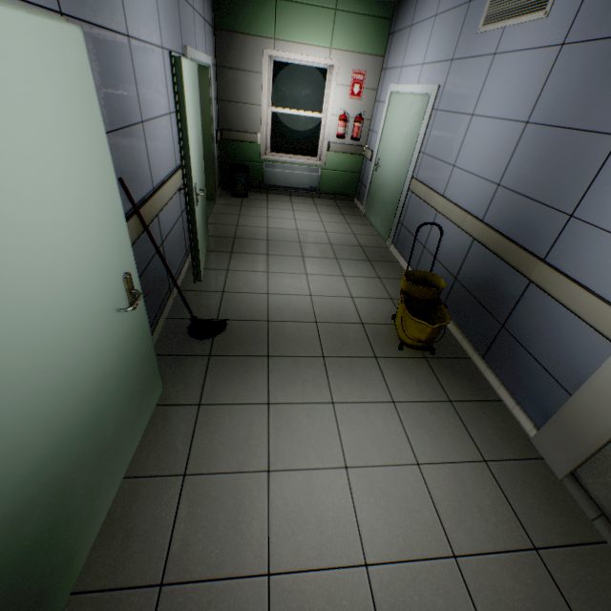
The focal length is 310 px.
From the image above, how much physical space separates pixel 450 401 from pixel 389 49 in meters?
6.01

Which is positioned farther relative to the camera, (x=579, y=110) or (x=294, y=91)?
(x=294, y=91)

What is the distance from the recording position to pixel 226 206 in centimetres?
574

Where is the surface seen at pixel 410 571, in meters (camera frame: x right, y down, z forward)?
(0.54, 1.38, 1.58)

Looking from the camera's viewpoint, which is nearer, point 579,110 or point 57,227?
point 57,227

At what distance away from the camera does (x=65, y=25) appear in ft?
3.43

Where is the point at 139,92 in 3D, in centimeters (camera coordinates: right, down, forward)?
(-120, -155, 222)

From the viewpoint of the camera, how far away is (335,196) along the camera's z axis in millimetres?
6910

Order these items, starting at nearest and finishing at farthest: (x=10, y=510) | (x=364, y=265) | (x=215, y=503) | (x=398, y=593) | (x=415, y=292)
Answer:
1. (x=10, y=510)
2. (x=398, y=593)
3. (x=215, y=503)
4. (x=415, y=292)
5. (x=364, y=265)

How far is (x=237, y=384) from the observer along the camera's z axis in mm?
2426

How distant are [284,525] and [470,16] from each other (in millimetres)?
4896

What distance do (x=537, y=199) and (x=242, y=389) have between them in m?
2.72

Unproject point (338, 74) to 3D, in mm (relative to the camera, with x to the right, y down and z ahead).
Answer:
(607, -4251, 5633)

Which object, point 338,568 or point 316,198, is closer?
point 338,568

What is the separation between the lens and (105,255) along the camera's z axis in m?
1.39

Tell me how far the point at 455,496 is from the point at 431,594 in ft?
1.84

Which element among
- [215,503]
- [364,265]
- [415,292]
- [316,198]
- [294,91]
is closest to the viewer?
[215,503]

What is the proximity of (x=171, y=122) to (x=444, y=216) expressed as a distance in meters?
3.03

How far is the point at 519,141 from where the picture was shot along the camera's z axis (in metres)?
2.54

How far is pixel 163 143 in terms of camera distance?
2.78m

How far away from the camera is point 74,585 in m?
1.40

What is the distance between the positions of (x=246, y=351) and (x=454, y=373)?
6.27ft

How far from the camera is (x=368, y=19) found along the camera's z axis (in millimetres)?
5227
